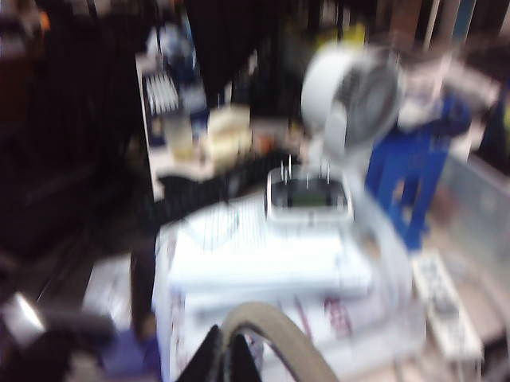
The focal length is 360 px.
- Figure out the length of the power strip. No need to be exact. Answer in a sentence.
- The object referred to as the power strip is roughly 200 mm long.
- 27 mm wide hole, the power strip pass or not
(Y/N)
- N.
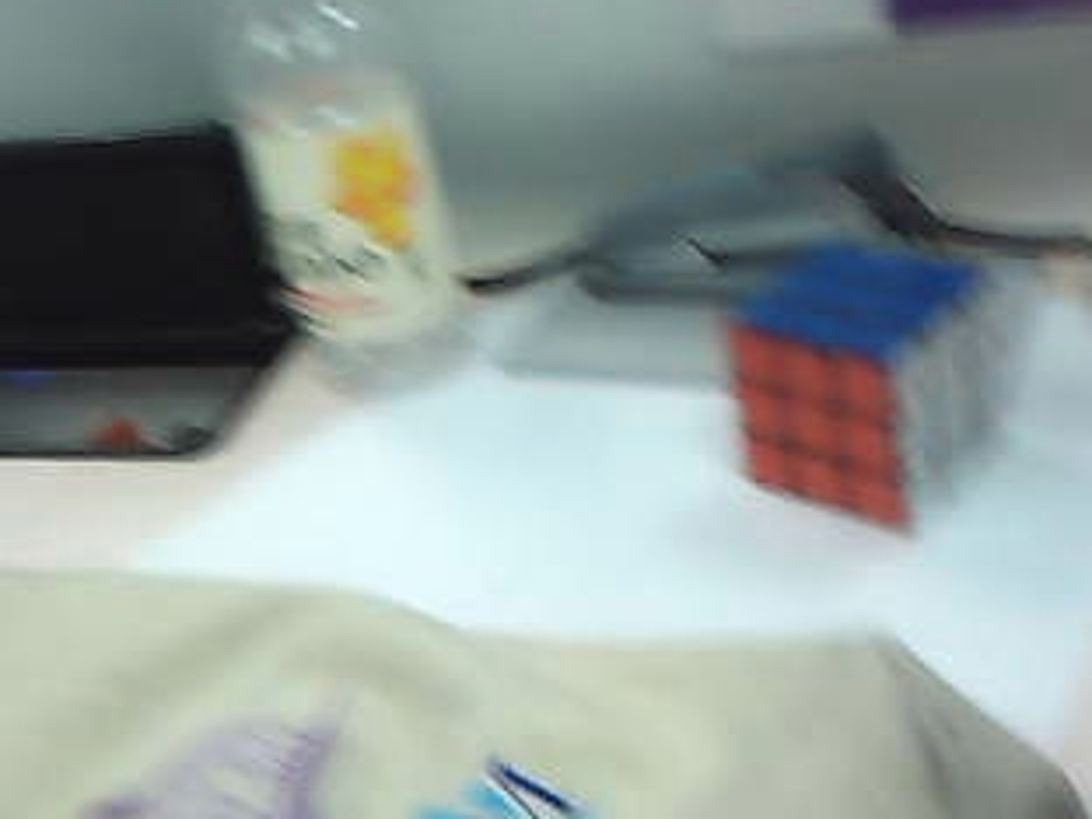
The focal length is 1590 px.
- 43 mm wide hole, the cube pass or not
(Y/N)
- N.
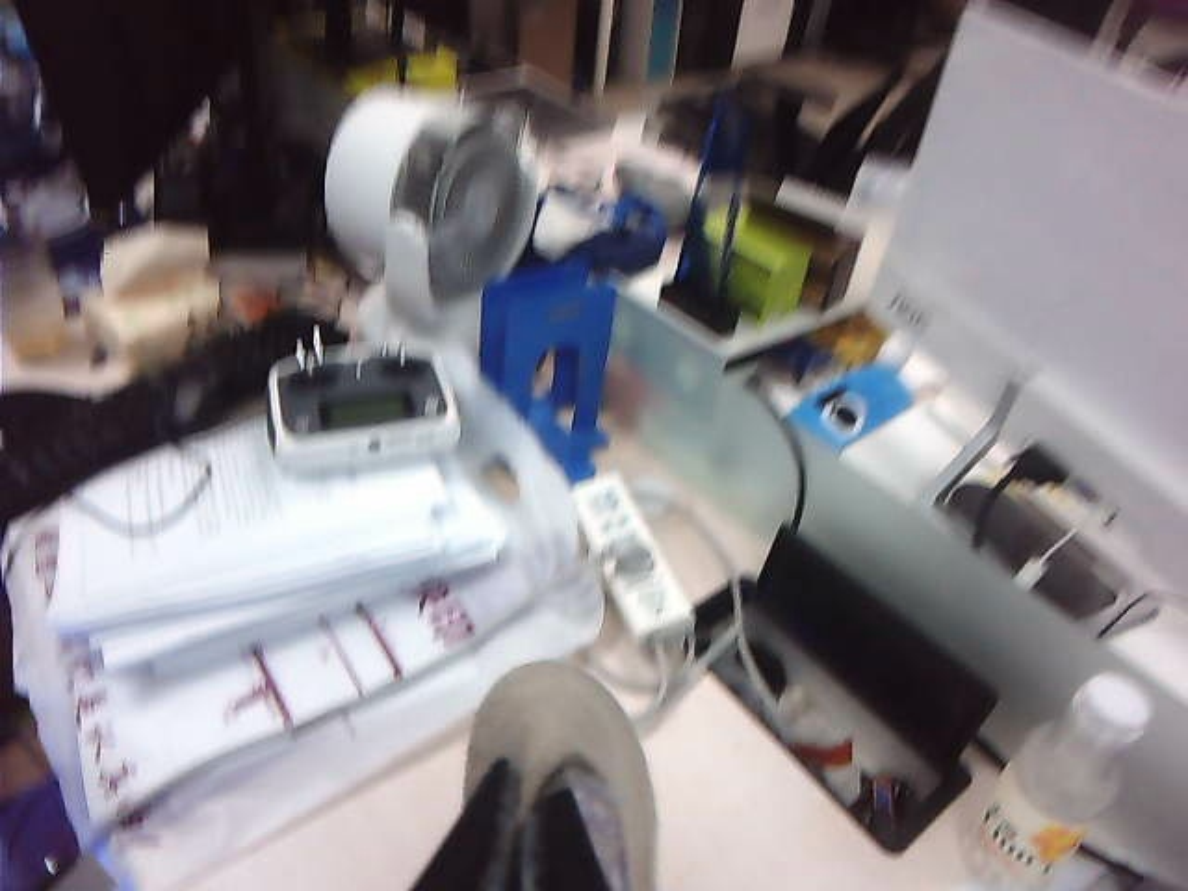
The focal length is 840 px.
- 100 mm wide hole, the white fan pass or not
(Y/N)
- N.
